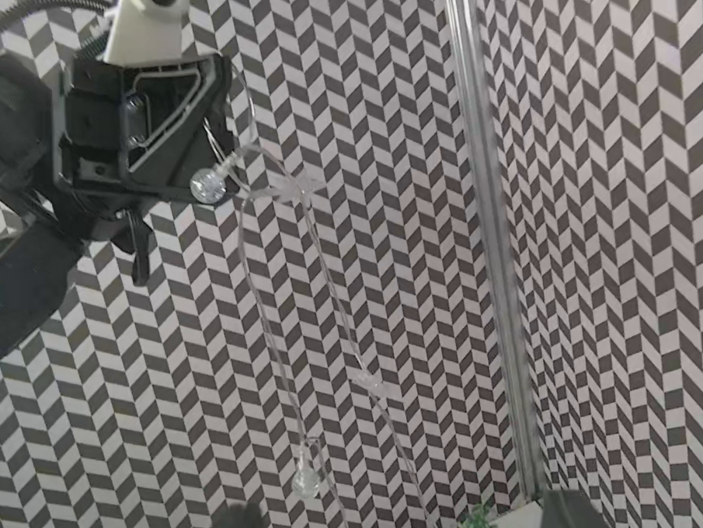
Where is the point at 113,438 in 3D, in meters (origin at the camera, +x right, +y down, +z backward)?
(-0.310, 0.209, -0.702)

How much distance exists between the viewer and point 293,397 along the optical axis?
0.761 metres

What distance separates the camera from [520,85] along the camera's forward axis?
0.616 meters

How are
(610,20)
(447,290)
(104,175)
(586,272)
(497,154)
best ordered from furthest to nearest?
1. (447,290)
2. (497,154)
3. (586,272)
4. (610,20)
5. (104,175)

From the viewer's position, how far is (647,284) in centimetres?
51.2

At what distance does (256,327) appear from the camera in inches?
28.80

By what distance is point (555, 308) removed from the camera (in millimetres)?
673

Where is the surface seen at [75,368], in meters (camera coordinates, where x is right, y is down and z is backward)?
(-0.348, 0.121, -0.671)

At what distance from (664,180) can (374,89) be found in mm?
385

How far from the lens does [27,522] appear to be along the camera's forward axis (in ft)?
2.274

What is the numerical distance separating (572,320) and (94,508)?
2.149ft

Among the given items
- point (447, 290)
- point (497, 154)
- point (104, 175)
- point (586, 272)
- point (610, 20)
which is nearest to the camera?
point (104, 175)

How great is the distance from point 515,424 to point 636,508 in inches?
8.73

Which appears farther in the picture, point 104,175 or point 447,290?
point 447,290

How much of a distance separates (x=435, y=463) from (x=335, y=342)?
25.7 cm

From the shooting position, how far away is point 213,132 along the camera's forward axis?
0.307m

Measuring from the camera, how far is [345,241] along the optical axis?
743mm

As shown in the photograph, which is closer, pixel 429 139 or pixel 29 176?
pixel 29 176

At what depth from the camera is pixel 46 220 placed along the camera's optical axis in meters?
0.347

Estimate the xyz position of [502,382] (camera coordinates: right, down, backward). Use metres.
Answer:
(0.245, 0.175, -0.867)

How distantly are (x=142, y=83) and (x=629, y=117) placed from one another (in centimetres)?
41.7

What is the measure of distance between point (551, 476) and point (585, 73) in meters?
0.551
